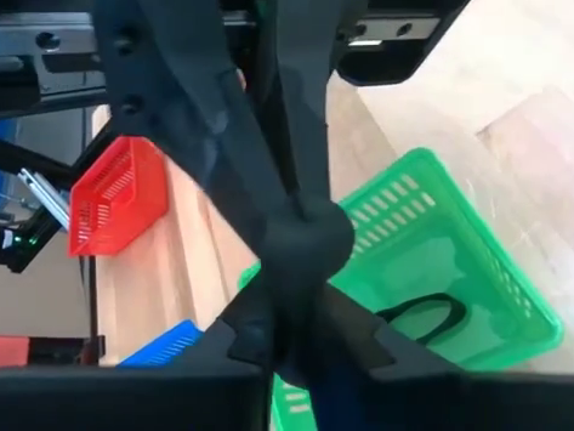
Input: What distance separates the spot at pixel 12,324 from the camera (mm)?
Output: 1814
Input: Which of the spot at pixel 486,274 and the spot at pixel 323,281 is at the front, depth-wise?
Output: spot at pixel 323,281
Input: From where this photo was taken, how far away is the spot at pixel 205,183 (mm)?
Output: 105
Input: Looking from the camera, how much further away is the spot at pixel 121,222 than the spot at pixel 467,296 (mm)?
Output: 200
Input: How far is the spot at pixel 551,153 from where the picture was taken (mm)?
Output: 232
